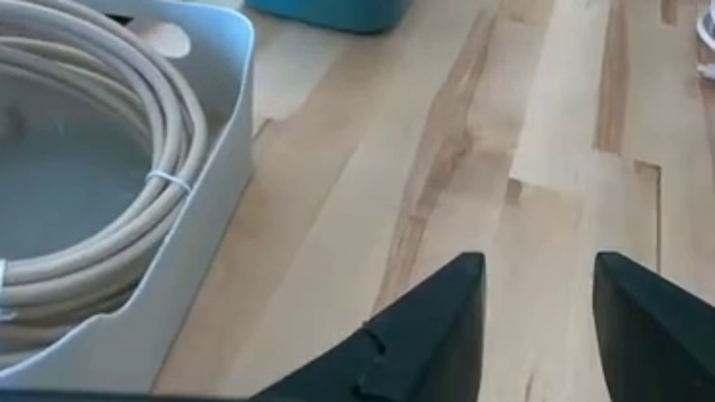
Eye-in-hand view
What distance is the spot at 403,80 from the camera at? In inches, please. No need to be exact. 16 in
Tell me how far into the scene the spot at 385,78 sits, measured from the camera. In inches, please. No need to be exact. 16 in
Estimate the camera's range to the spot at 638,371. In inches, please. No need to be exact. 3 in
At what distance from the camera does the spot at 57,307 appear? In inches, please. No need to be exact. 10 in
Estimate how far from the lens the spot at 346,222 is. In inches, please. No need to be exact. 13 in
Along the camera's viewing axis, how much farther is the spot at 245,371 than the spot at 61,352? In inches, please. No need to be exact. 3 in
